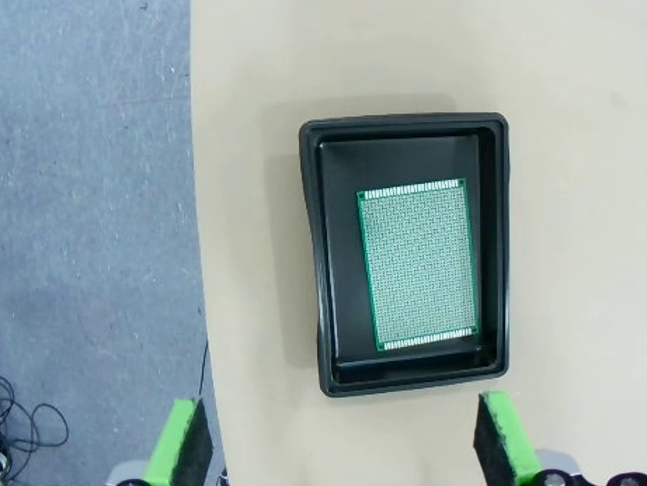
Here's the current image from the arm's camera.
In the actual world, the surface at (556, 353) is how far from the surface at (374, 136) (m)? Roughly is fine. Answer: 0.23 m
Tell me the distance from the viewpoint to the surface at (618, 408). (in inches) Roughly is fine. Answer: 16 in.
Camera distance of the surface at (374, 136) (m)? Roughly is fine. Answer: 0.33 m from the camera.
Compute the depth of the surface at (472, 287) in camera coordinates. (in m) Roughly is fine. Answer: 0.36 m or so.
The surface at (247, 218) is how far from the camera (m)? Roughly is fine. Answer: Looks like 0.35 m.
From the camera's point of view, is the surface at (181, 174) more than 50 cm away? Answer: Yes
